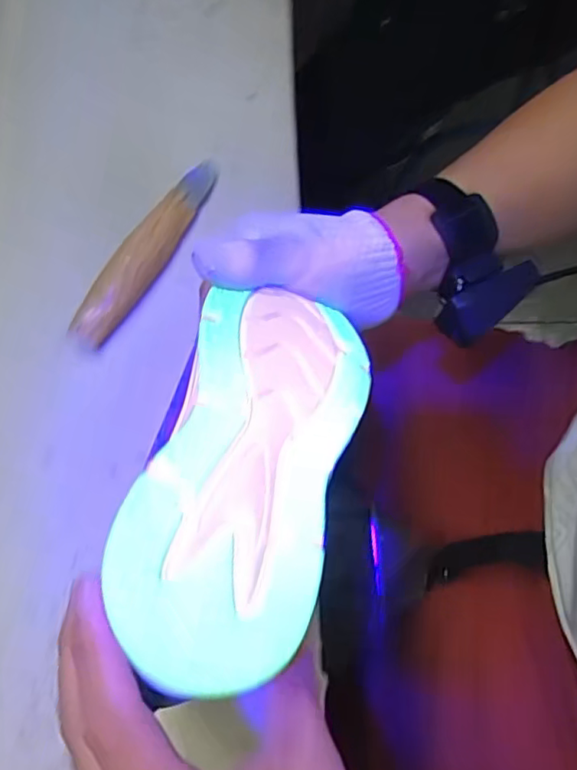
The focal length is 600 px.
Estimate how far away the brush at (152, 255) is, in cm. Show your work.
Edges: (212, 163), (80, 339)
Real size across the line of sight ≈ 16.1 cm
Apparent size = sqrt((212 - 80)^2 + (339 - 163)^2) = 220 px
Distance = focal length * real size / apparent size = 600 * 16.1 / 220 = 43.9 cm
